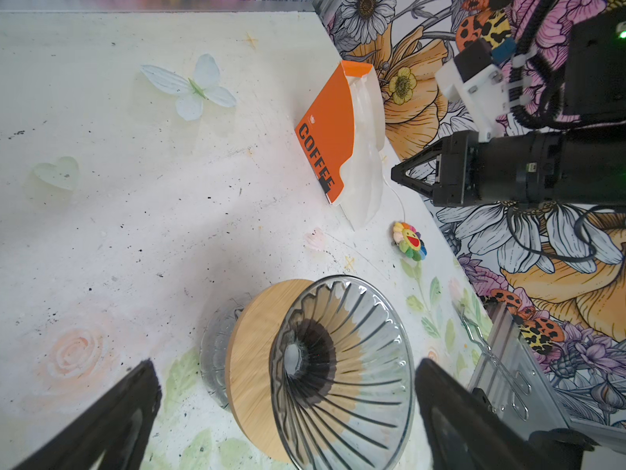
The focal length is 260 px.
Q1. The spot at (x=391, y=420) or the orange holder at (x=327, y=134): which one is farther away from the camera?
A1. The orange holder at (x=327, y=134).

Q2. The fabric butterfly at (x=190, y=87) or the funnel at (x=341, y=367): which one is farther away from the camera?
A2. The fabric butterfly.

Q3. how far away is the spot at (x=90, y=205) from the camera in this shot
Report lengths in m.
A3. Approx. 0.240 m.

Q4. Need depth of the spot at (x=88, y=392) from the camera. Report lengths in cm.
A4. Approx. 21.0 cm.

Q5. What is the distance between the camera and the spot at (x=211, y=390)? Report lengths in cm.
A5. Approx. 25.9 cm.

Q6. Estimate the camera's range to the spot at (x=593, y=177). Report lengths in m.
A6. Approx. 0.216 m.

